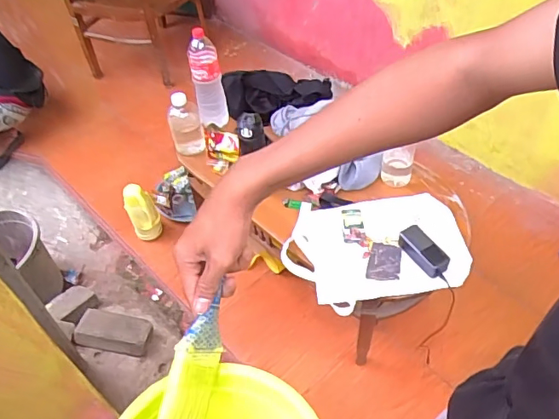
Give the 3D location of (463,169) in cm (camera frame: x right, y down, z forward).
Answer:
(77.6, -17.1, 209.3)

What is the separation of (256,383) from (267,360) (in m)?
1.185

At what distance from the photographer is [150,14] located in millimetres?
2538

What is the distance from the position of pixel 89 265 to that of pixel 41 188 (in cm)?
59.7

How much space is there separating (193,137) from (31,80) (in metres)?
1.298

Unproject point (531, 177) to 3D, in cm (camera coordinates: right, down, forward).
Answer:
(105.2, -13.4, 207.0)

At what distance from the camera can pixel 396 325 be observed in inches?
64.17

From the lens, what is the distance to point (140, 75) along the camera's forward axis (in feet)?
9.111

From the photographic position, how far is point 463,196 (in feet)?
6.935

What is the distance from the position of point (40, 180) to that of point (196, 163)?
49.31 inches

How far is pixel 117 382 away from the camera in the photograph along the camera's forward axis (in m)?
1.459

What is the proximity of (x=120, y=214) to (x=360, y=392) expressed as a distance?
1282 mm

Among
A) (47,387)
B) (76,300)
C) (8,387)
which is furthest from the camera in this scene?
(76,300)

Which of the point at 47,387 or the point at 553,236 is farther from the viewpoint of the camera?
the point at 553,236

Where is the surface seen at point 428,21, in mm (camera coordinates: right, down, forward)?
(592, -748, 1972)

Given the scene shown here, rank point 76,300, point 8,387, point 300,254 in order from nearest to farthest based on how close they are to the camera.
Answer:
point 8,387
point 300,254
point 76,300

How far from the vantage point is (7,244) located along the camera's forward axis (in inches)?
76.40

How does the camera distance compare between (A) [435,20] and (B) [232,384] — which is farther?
(A) [435,20]

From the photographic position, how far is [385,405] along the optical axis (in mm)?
1504

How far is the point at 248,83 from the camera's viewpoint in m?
1.528

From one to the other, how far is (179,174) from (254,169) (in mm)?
1699

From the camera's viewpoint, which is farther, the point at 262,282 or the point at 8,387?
the point at 262,282

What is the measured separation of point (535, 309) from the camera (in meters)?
1.643
